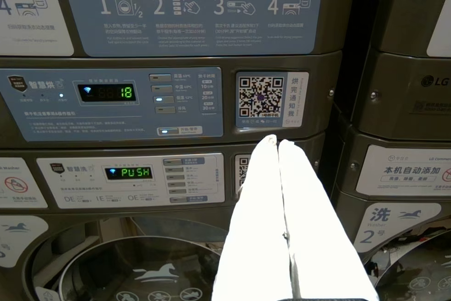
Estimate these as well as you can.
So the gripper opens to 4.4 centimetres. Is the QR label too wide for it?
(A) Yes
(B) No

A

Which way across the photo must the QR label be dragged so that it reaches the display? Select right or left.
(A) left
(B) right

A

